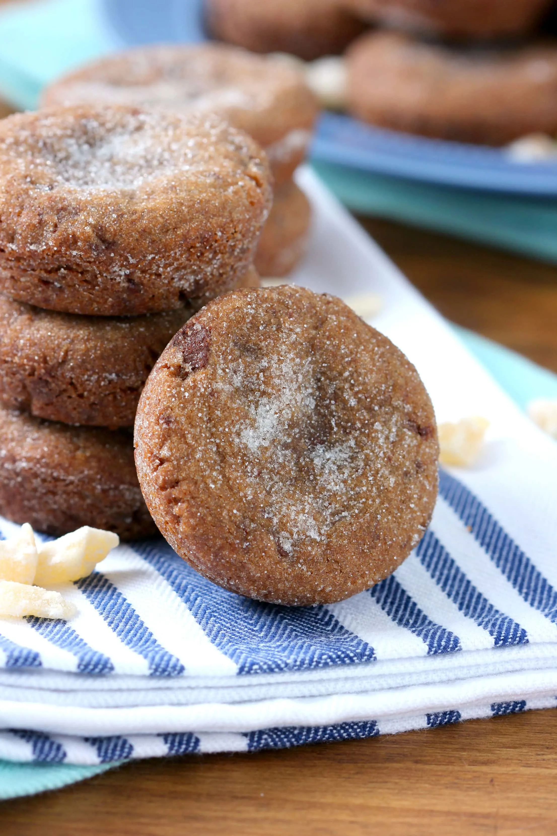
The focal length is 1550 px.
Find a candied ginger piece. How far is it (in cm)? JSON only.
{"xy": [73, 555], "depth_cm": 27.0}
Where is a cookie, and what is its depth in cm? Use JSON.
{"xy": [285, 448], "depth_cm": 26.4}
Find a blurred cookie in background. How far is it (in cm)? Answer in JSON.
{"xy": [207, 91], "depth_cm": 39.3}
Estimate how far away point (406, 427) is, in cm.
27.4
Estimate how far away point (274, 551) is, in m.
0.258
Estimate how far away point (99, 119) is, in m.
0.293
